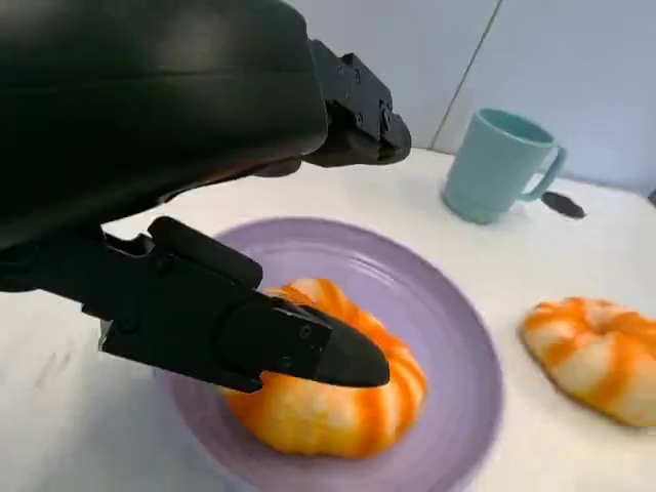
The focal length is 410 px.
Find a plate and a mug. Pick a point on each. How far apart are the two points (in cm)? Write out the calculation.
Plate: pixel (451, 339), depth: about 27.1 cm
Mug: pixel (497, 165), depth: about 37.4 cm
Offset in the image plane: about 15.7 cm
Depth offset = 37.4 - 27.1 = 10.3 cm
Total distance = sqrt(offset in the image plane^2 + depth offset^2) = sqrt(15.7^2 + 10.3^2) = 18.8 cm
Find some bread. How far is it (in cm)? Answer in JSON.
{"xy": [338, 411], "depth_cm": 18.0}
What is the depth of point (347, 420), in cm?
18.0
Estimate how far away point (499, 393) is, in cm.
22.6
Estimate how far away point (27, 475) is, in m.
0.17
